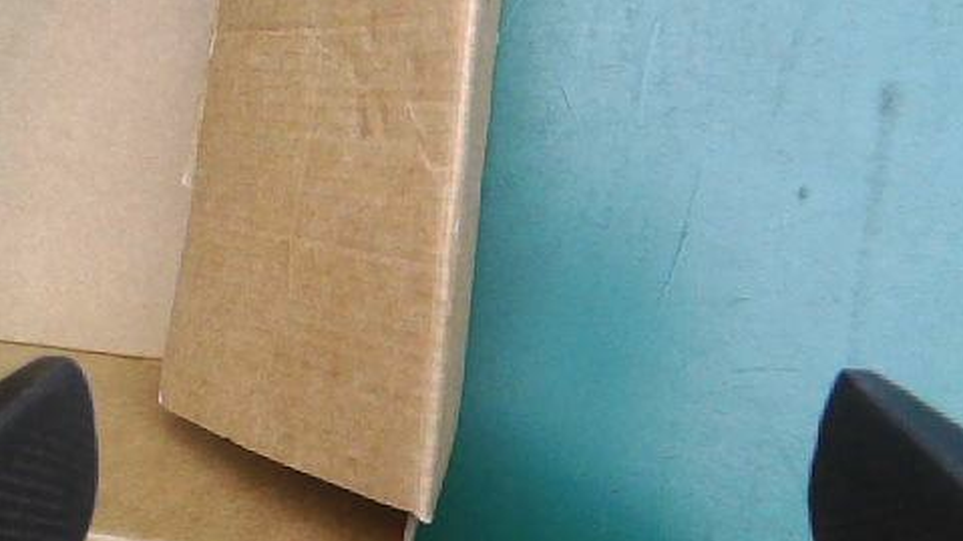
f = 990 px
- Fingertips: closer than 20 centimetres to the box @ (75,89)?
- no
